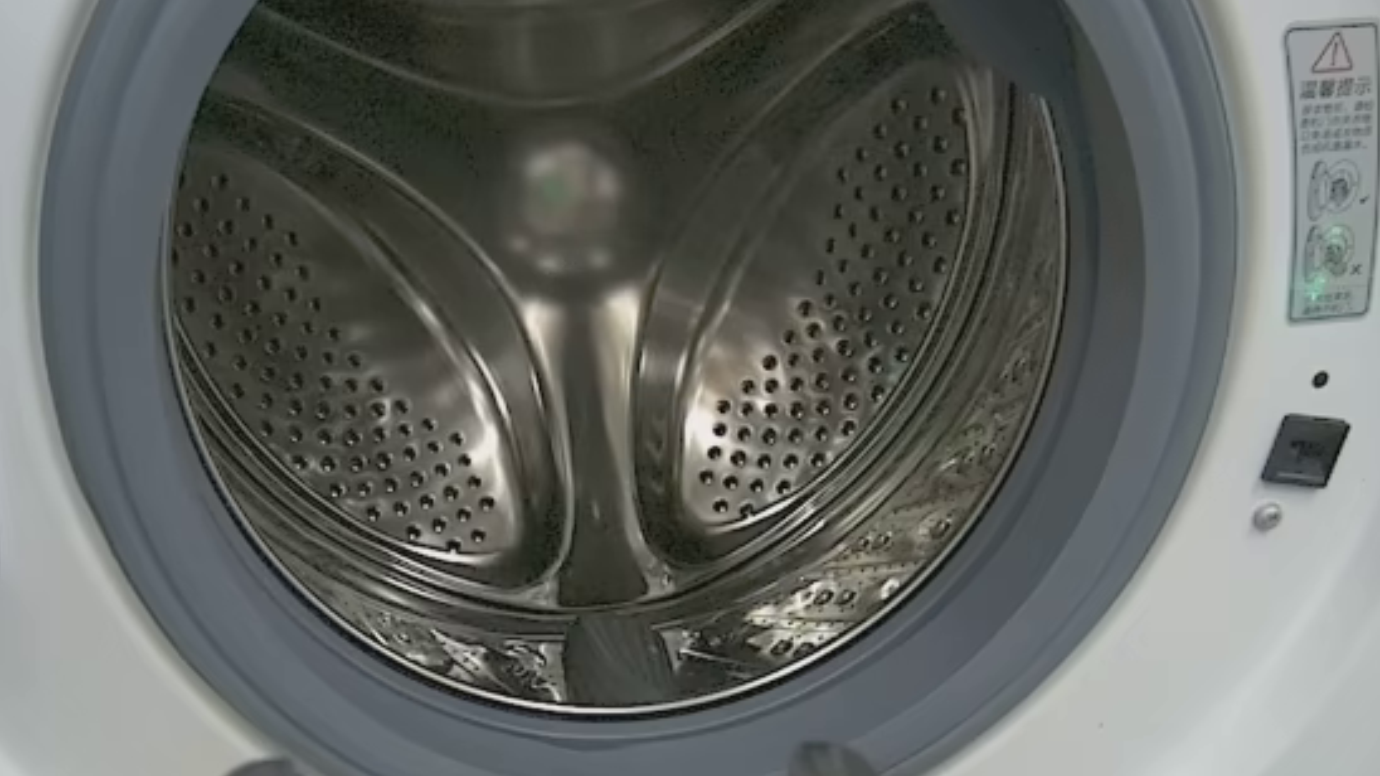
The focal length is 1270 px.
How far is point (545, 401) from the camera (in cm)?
66.1
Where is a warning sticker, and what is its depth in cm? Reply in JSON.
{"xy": [1328, 49], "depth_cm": 31.1}
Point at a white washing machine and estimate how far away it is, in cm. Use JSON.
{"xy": [837, 200], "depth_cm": 59.5}
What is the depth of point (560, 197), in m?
0.604
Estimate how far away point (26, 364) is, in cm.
31.2
